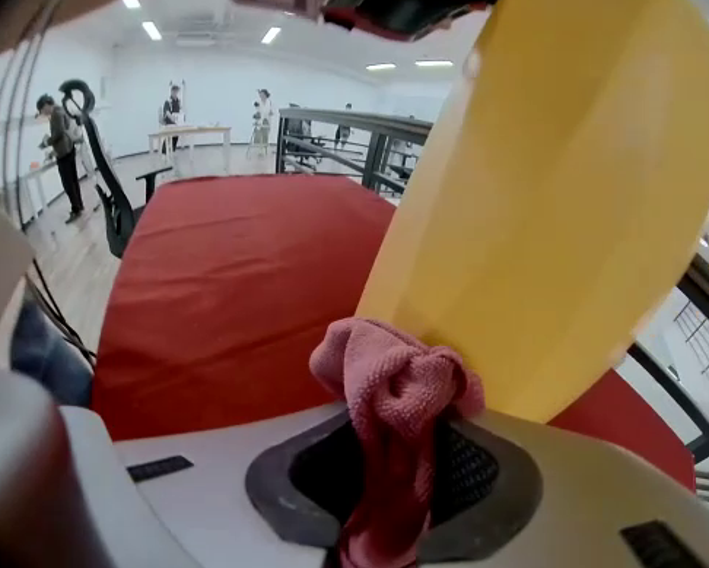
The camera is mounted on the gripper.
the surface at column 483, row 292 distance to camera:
0.078 meters
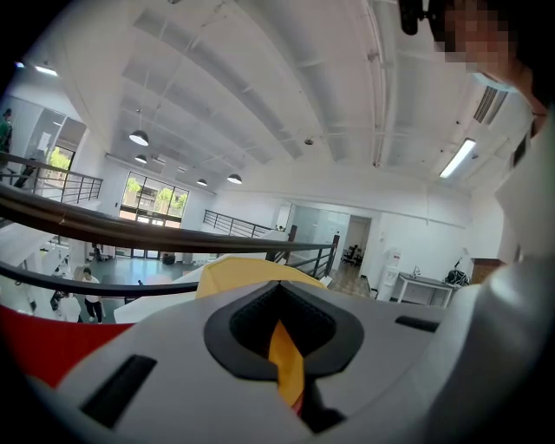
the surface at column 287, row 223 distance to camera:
4.872 meters
